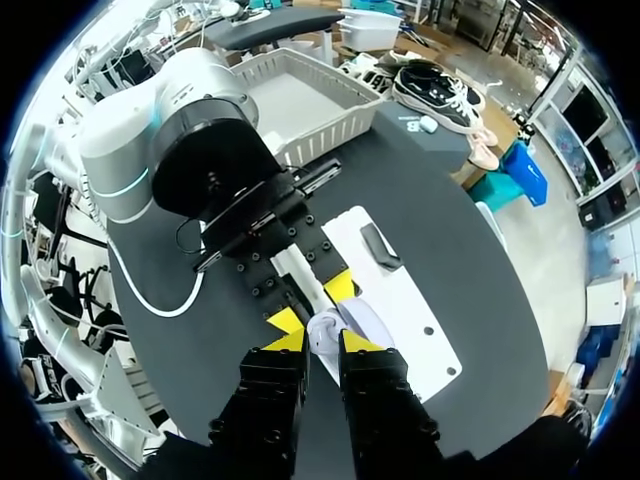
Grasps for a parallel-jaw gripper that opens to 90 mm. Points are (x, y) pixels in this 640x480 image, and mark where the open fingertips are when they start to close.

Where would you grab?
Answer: [[364, 259], [390, 242]]

